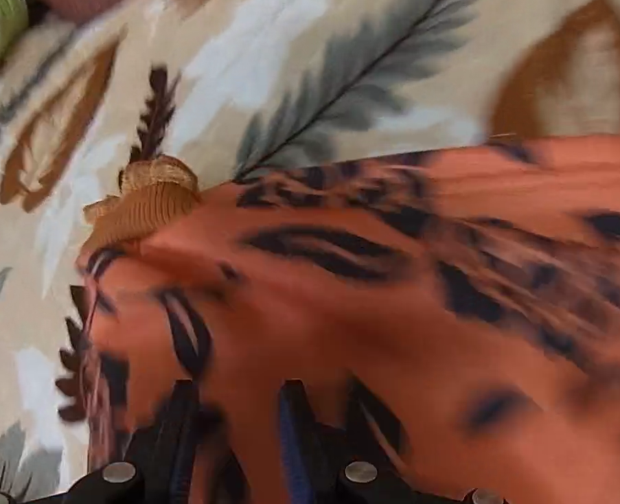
Question: Please report the distance between the lens and the orange garment at (x=465, y=312). I need it in centimetres. Just the number.
Answer: 12

Question: Can you tell how far the spot at (x=175, y=128) is from the camera? I need it in centimetres. Just the number.
Answer: 24

Question: How far back from the lens is the spot at (x=47, y=3)? I need it in centimetres. Just the number.
Answer: 34

Question: The spot at (x=422, y=145) or the spot at (x=236, y=431): which one is farther away from the camera?
Answer: spot at (x=422, y=145)

Question: Estimate depth: the spot at (x=23, y=215). I need it in centimetres. Just the number.
Answer: 27

Question: Depth ordering question: the spot at (x=540, y=46) in front of the spot at (x=51, y=145) relative to the camera? (yes/no)
Answer: Yes.

Question: How far is the spot at (x=422, y=145) from the spot at (x=175, y=128)? I need it in centimetres. Just the number.
Answer: 14

